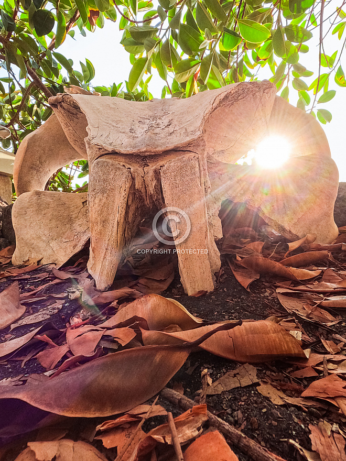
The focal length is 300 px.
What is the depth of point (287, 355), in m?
0.313
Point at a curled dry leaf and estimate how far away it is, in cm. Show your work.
Position in the image: (237, 342)
Edges: (142, 336), (300, 345)
Span in the image = √((300 − 142)² + (345 − 336)²) = 158 px
True span ≈ 17.2 cm
Distance = focal length × true span ÷ span in the image = 300 × 17.2 ÷ 158 = 32.7 cm
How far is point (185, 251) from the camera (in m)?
0.453
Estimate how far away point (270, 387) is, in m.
0.288
